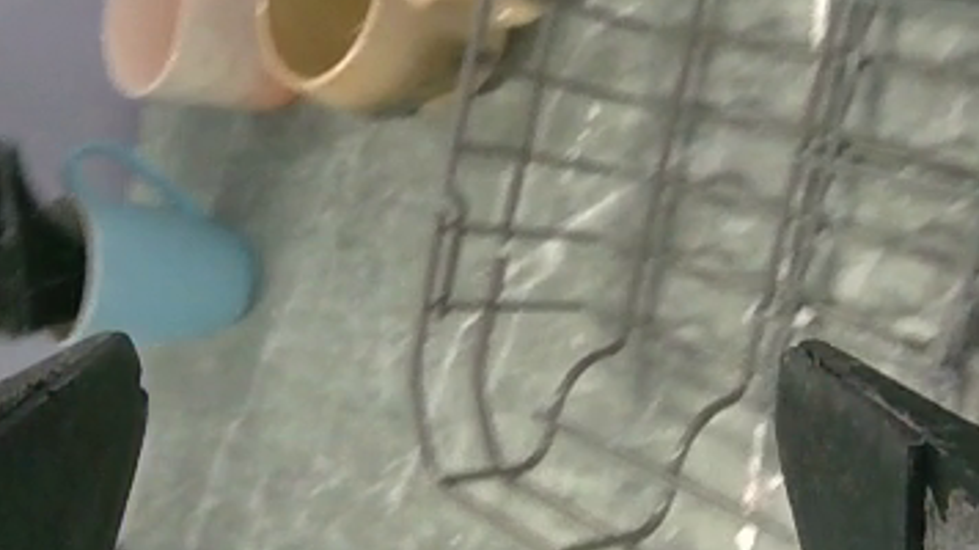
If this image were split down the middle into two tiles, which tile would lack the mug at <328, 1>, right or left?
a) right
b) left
a
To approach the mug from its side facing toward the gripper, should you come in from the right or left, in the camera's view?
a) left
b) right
b
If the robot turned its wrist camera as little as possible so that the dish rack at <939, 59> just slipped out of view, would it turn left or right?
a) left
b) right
a
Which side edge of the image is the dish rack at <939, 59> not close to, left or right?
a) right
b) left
b
